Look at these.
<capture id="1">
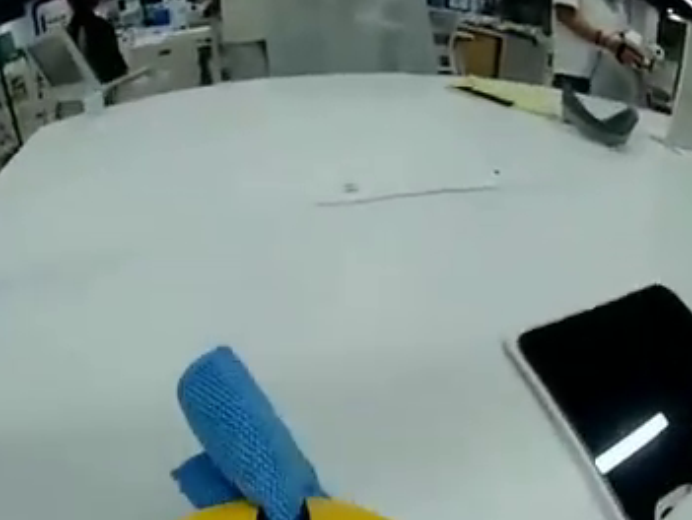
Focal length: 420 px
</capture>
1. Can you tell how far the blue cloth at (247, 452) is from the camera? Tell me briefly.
The depth is 10.5 centimetres.
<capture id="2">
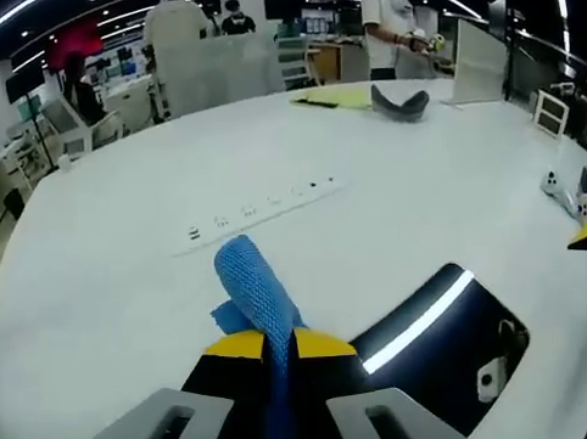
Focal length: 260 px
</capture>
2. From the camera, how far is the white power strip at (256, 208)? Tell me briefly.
36.8 centimetres.
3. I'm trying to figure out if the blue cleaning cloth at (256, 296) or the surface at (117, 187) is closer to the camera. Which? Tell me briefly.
The blue cleaning cloth at (256, 296) is the nearer one.
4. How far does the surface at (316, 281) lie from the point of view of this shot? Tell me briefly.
It's 27.2 centimetres away.
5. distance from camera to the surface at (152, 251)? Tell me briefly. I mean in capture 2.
About 31.0 centimetres.
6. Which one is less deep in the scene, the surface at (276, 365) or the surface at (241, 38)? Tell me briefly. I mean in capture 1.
The surface at (276, 365) is nearer.
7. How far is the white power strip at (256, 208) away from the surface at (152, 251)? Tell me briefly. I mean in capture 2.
Just about 15.9 centimetres.
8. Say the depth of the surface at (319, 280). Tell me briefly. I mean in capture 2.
Around 27.3 centimetres.
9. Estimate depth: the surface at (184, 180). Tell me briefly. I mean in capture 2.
It's 43.9 centimetres away.
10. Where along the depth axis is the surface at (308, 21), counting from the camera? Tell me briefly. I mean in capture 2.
Maybe 447.4 centimetres.
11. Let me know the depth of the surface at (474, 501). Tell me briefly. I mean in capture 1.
The camera is 17.6 centimetres from the surface at (474, 501).
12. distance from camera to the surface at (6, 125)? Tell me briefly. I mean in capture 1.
The depth is 270.9 centimetres.
